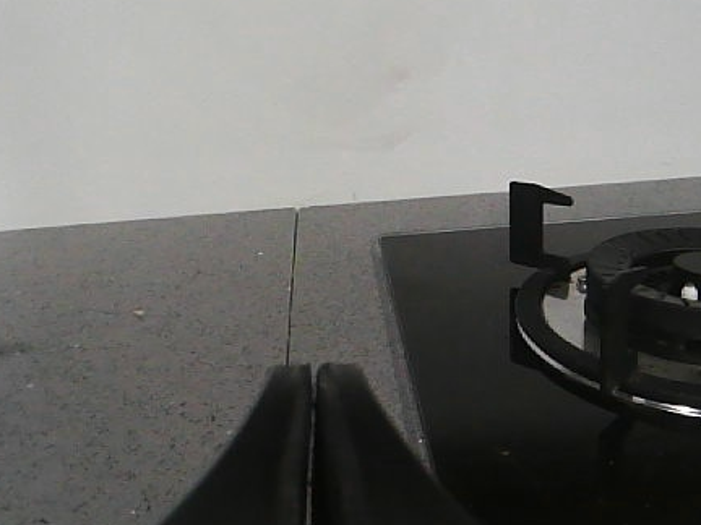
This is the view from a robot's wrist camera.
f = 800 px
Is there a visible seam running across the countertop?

Yes, a thin dark seam runs from the back of the countertop toward the camera.

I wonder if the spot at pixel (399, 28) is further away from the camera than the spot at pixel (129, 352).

yep

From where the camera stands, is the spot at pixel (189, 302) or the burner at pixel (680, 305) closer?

the burner at pixel (680, 305)

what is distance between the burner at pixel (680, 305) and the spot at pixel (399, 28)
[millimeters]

332 millimeters

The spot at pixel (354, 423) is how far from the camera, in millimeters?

98 millimeters

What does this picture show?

A speckled grey countertop against a pale wall, with part of a black gas stove on the right and the dark tips of a gripper at the bottom.

